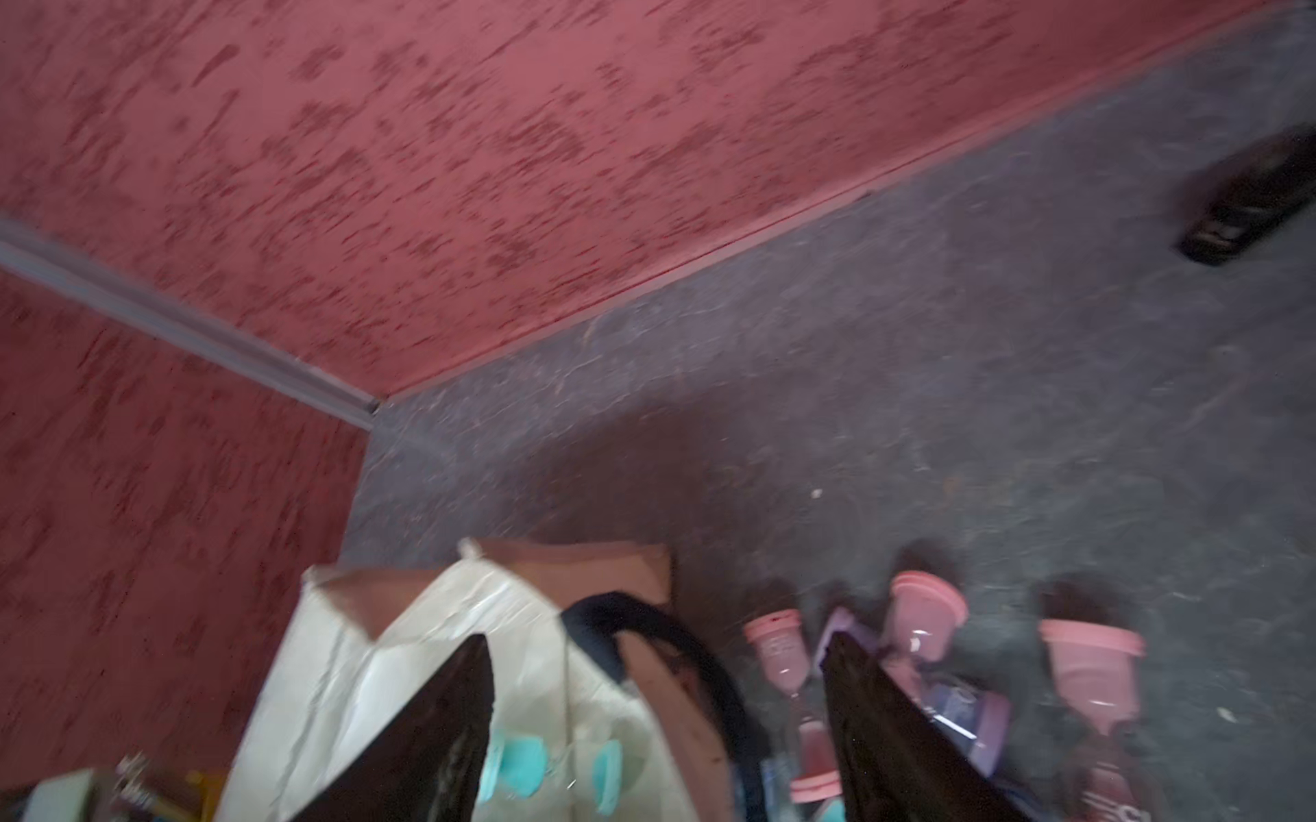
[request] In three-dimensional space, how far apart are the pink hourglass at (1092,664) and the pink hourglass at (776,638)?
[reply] 6.8 inches.
